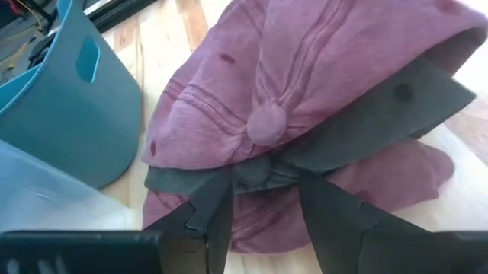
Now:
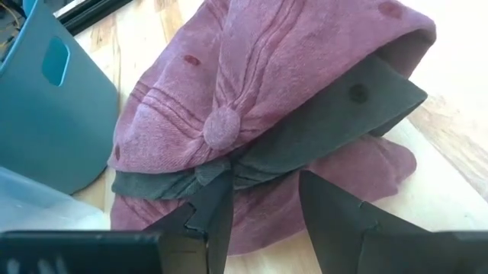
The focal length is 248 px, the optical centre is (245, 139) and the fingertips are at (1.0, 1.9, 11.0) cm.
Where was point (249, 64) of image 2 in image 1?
[295, 61]
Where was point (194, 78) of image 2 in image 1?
[230, 75]
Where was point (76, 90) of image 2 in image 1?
[106, 88]
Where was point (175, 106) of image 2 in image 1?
[214, 103]
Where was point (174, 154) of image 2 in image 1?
[214, 150]
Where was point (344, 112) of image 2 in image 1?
[389, 111]
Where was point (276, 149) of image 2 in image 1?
[319, 148]
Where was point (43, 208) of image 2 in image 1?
[72, 202]
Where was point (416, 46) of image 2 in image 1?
[464, 46]
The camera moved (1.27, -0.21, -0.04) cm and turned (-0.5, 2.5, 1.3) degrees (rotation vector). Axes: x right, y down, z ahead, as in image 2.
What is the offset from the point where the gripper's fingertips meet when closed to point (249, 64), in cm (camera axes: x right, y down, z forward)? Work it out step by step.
In image 1: (295, 61)
Lens distortion: small
With the camera's turn undone = (295, 61) rotated by (0.5, -2.5, -1.3) degrees = (282, 58)
Shift in x = 282 - 249 = 33 px
Pixels from centre = 282 - 245 = 37 px
Depth = (focal length * move right - pixels from centre * move ahead) / shift = (248 * 1.27 - 37 * (-0.04)) / 33 = (314.96 - (-1.48)) / 33 = 316.44 / 33 = 9.6 cm
Right of the camera = (x - centre x) * depth / focal length = (249 - 245) * 9.6 / 248 = 0.2 cm
Down from the camera = (y - centre y) * depth / focal length = (64 - 139) * 9.6 / 248 = -2.9 cm
From the fingertips = (right, down, depth) - fingertips = (0.2, -2.9, 9.6) - (1.0, 1.9, 11.0) = (-0.8, -4.8, -1.4) cm
If I closed now, would that point be between the fingertips? no
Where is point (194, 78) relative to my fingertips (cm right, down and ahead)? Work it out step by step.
In image 1: (230, 75)
Lens distortion: small
With the camera's turn undone = (230, 75) rotated by (0.5, -2.5, -1.3) degrees = (218, 73)
Shift in x = 218 - 194 = 24 px
Pixels from centre = 218 - 245 = -27 px
Depth = (focal length * move right - pixels from centre * move ahead) / shift = (248 * 1.27 - (-27) * (-0.04)) / 24 = (314.96 - 1.08) / 24 = 313.88 / 24 = 13.1 cm
Right of the camera = (x - centre x) * depth / focal length = (194 - 245) * 13.1 / 248 = -2.7 cm
Down from the camera = (y - centre y) * depth / focal length = (78 - 139) * 13.1 / 248 = -3.2 cm
From the fingertips = (right, down, depth) - fingertips = (-2.7, -3.2, 13.1) - (1.0, 1.9, 11.0) = (-3.7, -5.1, 2.1) cm
If I closed now, would that point be between the fingertips? no
